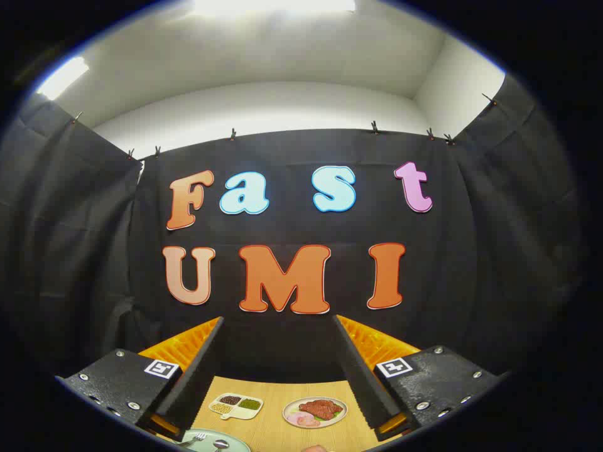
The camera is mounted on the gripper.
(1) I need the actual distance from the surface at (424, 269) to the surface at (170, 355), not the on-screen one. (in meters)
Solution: 0.866 meters.
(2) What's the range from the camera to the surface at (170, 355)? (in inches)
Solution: 2.8 inches.
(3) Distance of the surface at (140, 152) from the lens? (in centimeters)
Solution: 99.7 centimeters.
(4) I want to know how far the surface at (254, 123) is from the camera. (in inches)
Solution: 38.2 inches.
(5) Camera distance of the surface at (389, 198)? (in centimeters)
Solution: 77.6 centimeters.
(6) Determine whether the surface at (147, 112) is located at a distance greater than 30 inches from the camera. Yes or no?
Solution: Yes.
